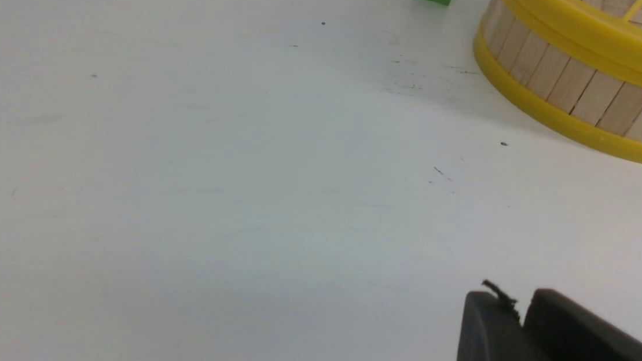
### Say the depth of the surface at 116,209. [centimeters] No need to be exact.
Roughly 26 centimeters

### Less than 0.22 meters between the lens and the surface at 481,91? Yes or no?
No

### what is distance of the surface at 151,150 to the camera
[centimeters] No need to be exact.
Roughly 29 centimeters

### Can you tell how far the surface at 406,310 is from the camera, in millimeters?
Roughly 243 millimeters

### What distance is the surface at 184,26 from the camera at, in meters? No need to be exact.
Roughly 0.39 meters

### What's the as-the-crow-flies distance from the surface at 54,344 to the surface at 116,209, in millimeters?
Roughly 73 millimeters

